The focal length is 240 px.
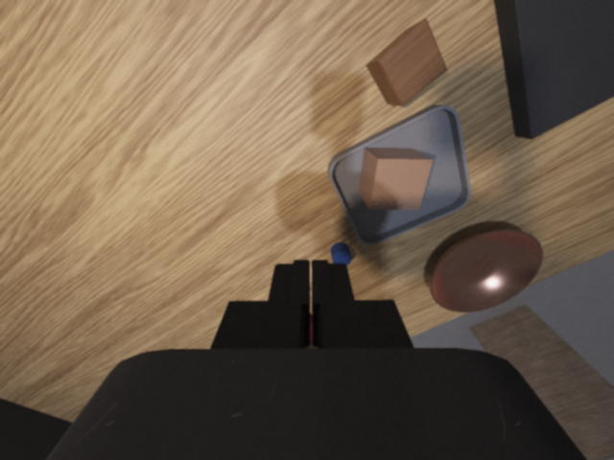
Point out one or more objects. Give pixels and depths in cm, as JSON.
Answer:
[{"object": "cube", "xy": [407, 64], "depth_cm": 18.1}, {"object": "tray", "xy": [441, 182], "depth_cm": 27.0}, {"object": "cylinder", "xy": [341, 253], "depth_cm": 28.9}, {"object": "bowl", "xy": [485, 269], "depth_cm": 33.7}]

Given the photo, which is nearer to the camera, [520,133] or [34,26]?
[34,26]

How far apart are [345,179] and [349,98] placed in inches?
3.12

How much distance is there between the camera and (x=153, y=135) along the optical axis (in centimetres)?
23.7

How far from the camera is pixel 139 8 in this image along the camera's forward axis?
190mm

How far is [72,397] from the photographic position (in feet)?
1.562

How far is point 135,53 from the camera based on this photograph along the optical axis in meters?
0.204

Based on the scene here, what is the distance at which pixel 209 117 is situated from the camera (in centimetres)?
23.1

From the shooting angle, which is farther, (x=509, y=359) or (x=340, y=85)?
(x=509, y=359)

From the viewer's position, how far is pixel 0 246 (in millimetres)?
296

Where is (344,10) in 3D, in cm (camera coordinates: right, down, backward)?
(3.1, -18.0, -19.4)

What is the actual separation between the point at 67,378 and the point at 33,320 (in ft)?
0.528

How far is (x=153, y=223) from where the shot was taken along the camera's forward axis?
28.7 cm

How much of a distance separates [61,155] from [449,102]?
393 millimetres

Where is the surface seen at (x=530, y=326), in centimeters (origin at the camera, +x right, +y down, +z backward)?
(154.5, 66.8, -164.7)

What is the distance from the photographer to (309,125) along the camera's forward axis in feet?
0.778

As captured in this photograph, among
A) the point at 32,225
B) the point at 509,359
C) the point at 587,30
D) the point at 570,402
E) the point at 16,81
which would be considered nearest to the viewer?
the point at 587,30

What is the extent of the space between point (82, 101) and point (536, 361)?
2.307m
